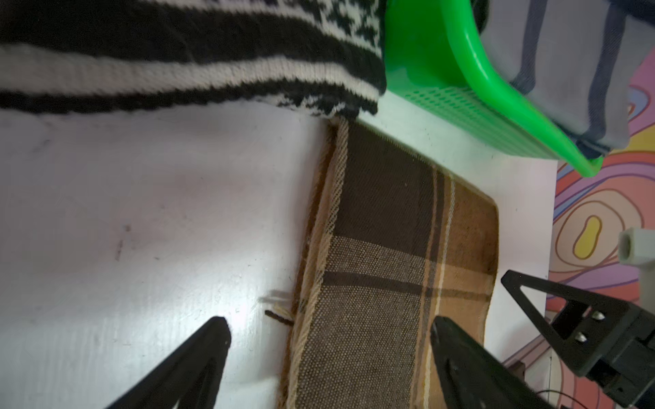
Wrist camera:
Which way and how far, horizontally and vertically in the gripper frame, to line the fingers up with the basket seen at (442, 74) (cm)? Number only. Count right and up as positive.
7.8, 9.0
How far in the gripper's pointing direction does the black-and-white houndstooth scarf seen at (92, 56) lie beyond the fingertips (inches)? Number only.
1.0
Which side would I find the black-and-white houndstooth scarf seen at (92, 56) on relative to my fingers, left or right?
left
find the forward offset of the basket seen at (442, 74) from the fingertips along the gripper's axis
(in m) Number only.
0.113
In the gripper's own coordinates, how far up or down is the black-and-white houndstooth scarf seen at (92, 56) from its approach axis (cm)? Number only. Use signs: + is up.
9.4
